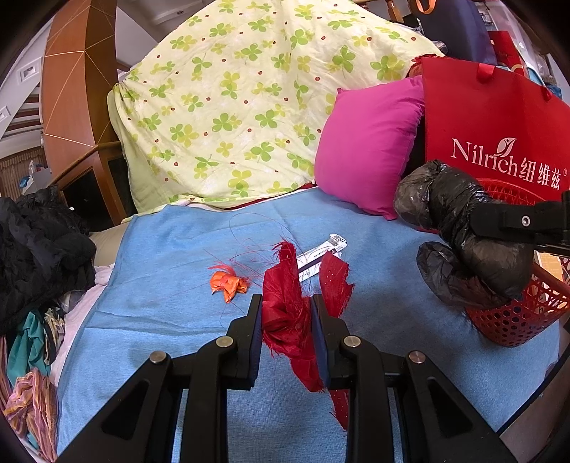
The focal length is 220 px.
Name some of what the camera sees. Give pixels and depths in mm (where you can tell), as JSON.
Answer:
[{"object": "red Nilrich tote", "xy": [499, 135]}, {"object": "bag", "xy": [460, 228], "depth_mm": 97}, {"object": "frayed red cloth scrap", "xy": [285, 313], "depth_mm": 102}, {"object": "orange scrap", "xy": [228, 283], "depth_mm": 330}, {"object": "pink pillow", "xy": [371, 150], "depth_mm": 418}, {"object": "wooden cabinet", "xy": [78, 107]}]

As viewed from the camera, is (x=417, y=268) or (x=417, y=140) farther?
(x=417, y=140)

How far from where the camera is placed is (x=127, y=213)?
869mm

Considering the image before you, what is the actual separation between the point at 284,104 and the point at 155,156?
0.619m

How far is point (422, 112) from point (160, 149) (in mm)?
957

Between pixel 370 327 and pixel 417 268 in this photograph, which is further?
pixel 417 268

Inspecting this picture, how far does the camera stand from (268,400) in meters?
0.179

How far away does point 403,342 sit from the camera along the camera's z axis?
19.9cm

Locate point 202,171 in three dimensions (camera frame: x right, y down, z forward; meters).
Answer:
(-0.332, -0.296, 0.810)

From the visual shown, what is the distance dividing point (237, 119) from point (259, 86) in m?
0.195

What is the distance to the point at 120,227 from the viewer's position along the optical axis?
0.690 metres

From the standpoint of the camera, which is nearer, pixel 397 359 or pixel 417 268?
pixel 397 359

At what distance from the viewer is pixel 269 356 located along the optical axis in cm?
22.7

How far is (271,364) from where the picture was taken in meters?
0.217

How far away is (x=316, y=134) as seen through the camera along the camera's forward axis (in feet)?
2.670

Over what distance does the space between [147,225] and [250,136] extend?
58.5 centimetres

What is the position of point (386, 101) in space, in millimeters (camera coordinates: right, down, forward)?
(236, -325, 375)

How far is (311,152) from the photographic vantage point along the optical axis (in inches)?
34.68
